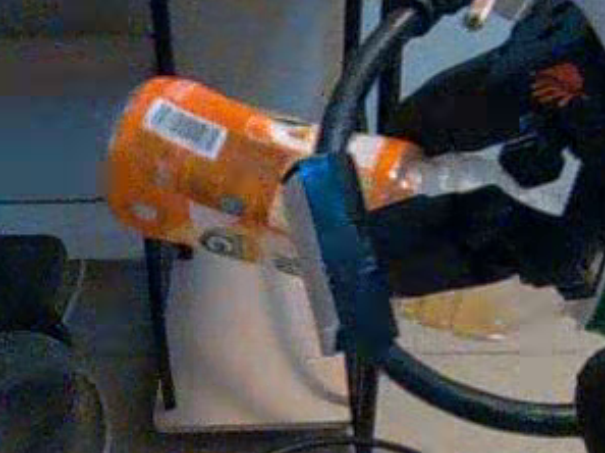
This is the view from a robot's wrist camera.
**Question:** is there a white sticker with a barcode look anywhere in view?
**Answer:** yes, there's a white barcode-style sticker in view.

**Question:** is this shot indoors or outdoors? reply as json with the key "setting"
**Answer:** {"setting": "indoors"}

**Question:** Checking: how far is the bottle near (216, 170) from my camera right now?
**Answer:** roughly 23.7cm

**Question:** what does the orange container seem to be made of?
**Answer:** it looks like it's made of plastic.

